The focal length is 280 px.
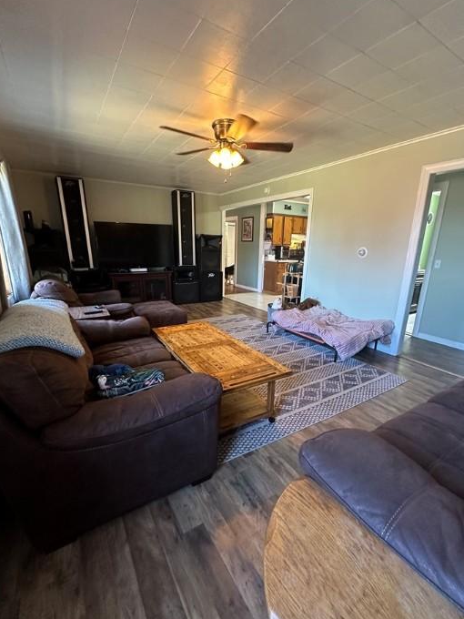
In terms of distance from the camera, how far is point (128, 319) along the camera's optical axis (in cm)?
276

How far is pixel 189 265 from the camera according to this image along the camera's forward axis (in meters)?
6.17

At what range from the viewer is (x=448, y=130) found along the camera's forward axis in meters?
2.80

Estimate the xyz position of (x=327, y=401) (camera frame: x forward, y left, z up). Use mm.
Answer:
(2360, -840, -811)

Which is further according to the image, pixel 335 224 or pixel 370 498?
pixel 335 224

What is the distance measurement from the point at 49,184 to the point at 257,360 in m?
5.27

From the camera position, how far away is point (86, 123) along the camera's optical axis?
2928 mm

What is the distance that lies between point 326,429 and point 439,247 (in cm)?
339

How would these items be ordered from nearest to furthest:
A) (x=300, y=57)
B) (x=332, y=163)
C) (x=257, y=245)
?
(x=300, y=57) < (x=332, y=163) < (x=257, y=245)

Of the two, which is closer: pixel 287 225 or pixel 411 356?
pixel 411 356

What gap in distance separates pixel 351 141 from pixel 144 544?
3.97 meters

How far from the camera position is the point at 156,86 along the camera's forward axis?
2.21m

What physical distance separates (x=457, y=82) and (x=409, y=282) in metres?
1.87

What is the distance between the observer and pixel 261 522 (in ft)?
4.37

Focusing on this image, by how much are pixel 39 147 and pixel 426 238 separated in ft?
20.7

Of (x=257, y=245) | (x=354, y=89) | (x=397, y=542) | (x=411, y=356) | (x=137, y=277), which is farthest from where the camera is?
(x=257, y=245)

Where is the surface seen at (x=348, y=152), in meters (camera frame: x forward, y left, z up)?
(3.57, -1.49, 1.98)

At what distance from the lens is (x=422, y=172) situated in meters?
3.05

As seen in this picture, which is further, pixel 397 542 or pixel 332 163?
pixel 332 163

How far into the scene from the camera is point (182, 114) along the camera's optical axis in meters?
2.65

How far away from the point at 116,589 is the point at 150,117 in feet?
11.2

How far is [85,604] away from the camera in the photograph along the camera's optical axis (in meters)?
1.02

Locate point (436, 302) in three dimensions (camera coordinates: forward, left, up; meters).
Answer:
(3.90, -2.93, 0.09)
